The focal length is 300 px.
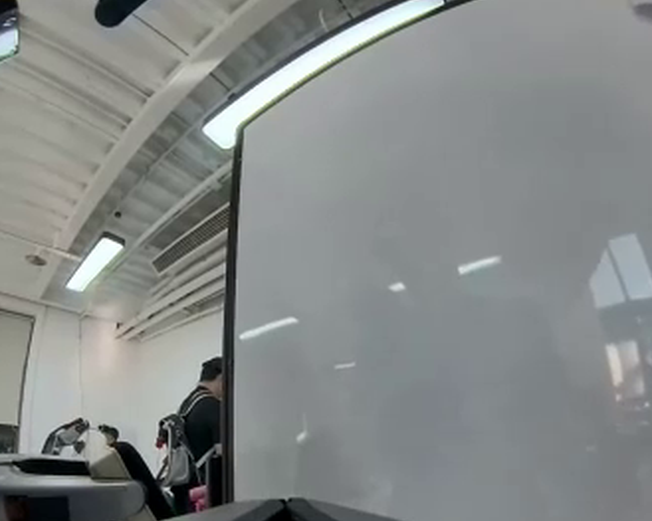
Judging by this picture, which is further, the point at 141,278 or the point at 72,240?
the point at 141,278

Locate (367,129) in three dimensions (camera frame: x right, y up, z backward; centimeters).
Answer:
(5.1, 15.9, -37.3)

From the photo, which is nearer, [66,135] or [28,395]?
[66,135]

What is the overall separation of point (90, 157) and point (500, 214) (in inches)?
95.33

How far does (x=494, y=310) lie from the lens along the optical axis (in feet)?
0.714

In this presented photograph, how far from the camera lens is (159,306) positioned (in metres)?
3.079

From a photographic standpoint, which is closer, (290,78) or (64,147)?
(290,78)

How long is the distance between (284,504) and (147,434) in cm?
414.3

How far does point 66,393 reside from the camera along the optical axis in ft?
9.154

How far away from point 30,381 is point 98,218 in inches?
101.43

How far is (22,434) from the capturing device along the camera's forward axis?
84.31 inches

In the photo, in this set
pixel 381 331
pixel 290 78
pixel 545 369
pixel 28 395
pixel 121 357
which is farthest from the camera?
pixel 121 357

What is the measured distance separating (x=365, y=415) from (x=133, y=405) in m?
4.487

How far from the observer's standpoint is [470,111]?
1.005 feet

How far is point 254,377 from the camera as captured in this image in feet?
1.010

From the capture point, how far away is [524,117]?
0.272 m

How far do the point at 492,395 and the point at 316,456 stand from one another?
16.2 cm

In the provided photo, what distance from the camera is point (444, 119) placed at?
31.8cm

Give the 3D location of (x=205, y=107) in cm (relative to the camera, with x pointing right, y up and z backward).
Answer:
(-65.6, 90.8, -165.0)

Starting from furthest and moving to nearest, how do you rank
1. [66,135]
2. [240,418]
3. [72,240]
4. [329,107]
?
[72,240]
[66,135]
[329,107]
[240,418]

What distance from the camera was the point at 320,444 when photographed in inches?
9.32

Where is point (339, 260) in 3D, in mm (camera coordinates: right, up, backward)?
(14, 0, -313)

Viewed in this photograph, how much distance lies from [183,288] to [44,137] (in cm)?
180.7
